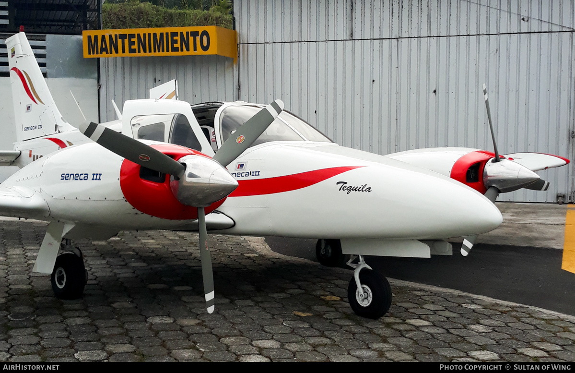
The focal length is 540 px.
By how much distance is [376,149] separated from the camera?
12.6 metres

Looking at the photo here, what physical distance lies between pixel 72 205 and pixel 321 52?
891cm

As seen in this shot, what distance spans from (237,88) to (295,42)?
1797 millimetres

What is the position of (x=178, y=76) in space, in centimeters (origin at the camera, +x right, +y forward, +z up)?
(-272, 1345, 276)

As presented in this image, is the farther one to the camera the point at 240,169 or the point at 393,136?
the point at 393,136

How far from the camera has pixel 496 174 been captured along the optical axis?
7113 mm

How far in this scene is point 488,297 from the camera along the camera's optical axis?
5660 millimetres

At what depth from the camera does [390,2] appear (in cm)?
1234

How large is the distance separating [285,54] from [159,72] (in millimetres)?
3220

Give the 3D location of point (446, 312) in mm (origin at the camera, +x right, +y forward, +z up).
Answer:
(1518, 5141, -1206)

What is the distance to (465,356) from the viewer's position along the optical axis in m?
4.01

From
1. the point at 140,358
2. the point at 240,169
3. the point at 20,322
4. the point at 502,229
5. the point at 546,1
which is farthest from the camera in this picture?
the point at 546,1

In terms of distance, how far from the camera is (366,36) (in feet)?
41.1

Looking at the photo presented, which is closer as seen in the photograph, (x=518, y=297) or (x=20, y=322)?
(x=20, y=322)

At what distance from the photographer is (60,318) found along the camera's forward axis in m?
4.90

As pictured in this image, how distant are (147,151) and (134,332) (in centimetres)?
155

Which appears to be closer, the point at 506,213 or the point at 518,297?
the point at 518,297

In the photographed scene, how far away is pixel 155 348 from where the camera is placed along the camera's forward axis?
418 centimetres

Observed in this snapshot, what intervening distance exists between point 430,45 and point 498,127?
237 centimetres

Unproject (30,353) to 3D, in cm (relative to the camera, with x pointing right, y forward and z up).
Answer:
(-193, 404, -126)

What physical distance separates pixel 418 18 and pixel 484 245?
6.17m

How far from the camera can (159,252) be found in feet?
26.1

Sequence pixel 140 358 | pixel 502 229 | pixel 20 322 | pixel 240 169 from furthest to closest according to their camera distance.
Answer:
pixel 502 229
pixel 240 169
pixel 20 322
pixel 140 358
